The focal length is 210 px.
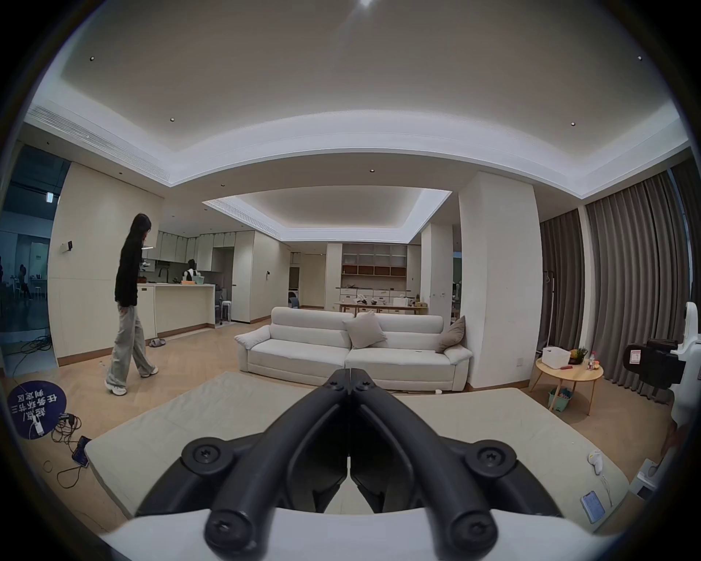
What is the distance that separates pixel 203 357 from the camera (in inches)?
92.09

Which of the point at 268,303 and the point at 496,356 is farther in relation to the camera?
the point at 268,303

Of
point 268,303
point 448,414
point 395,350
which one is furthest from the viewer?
point 268,303

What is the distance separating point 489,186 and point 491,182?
0.223ft

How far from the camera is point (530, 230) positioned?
164.2 cm

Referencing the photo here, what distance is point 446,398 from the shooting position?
101.4 centimetres

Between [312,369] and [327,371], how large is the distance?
6.23 inches

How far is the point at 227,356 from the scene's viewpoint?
2.533 m

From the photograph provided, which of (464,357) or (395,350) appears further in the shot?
(395,350)

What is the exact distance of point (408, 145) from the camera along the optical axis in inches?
66.22

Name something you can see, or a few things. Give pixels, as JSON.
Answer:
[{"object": "person", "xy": [129, 319]}, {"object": "phone", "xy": [592, 506]}]

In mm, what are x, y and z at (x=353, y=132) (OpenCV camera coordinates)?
(30, -1487, 1732)

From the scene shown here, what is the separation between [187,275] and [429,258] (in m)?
5.620

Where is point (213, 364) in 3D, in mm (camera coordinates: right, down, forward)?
(-1778, 1083, 2177)

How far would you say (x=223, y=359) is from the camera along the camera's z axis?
2.388 meters

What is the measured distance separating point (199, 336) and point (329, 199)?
356.7cm

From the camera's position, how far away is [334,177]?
2.253 meters

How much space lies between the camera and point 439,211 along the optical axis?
3111mm
